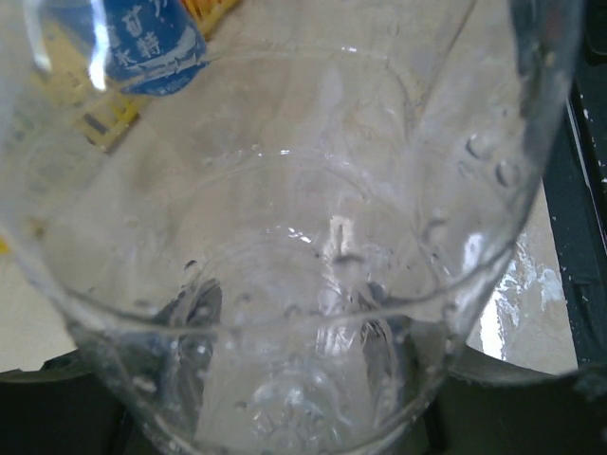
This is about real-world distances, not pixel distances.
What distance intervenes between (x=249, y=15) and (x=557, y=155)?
333mm

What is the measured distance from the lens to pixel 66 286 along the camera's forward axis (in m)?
0.316

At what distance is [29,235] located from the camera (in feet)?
1.121

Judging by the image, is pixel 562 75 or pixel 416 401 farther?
pixel 562 75

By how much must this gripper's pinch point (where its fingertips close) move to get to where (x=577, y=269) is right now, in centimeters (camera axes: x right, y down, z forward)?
(17.6, 0.0, 8.1)

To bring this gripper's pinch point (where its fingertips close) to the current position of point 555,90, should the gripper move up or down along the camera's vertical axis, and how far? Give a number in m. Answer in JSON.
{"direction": "up", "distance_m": 0.138}

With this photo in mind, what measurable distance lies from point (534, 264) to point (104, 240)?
1.116ft

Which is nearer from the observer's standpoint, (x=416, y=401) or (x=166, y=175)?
(x=416, y=401)

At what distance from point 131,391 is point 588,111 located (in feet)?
1.082

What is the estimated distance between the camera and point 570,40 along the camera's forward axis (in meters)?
0.292

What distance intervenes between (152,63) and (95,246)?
7.30 inches

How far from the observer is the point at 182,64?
0.752 ft

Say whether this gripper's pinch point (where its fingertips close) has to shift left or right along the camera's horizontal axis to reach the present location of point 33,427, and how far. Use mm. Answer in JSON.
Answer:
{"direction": "left", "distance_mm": 31}

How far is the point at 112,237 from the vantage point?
0.327 metres

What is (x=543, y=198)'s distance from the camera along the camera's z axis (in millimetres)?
252

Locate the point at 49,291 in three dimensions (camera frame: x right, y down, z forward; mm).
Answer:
(-224, 52, 314)

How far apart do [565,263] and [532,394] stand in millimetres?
235

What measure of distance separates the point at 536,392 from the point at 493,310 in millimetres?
212

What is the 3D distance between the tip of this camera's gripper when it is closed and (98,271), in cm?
24.3

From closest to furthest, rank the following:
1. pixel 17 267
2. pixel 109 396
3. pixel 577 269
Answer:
pixel 109 396 → pixel 577 269 → pixel 17 267

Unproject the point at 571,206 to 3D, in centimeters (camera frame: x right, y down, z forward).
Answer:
(17.6, -1.6, 24.6)

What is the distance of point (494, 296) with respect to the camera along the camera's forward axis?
23.3 cm

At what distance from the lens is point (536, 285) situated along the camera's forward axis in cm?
23.0

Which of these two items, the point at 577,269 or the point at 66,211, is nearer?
the point at 577,269

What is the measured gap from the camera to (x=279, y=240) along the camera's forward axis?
28.6 centimetres

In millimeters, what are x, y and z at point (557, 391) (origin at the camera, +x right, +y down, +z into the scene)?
(26, 17, 39)

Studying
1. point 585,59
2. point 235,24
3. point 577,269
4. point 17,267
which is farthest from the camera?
point 235,24
